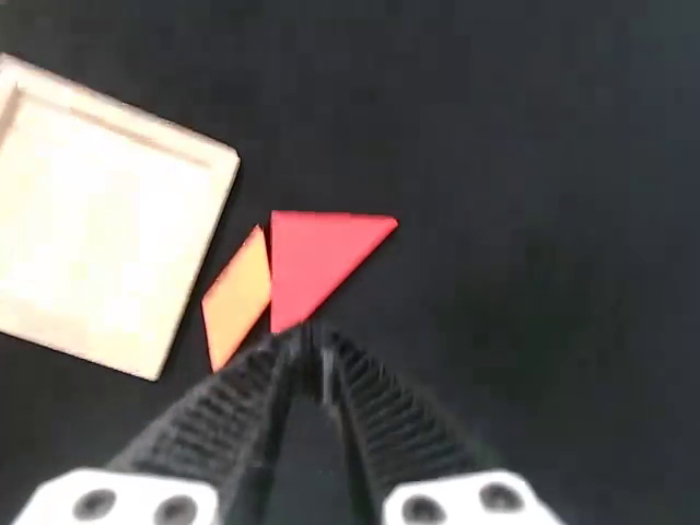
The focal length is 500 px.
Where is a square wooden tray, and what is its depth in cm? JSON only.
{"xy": [113, 191], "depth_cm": 24.7}
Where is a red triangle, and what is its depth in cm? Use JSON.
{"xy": [319, 248], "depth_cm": 26.3}
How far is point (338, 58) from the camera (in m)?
0.277
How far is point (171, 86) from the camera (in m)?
0.258
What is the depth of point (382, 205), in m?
0.273
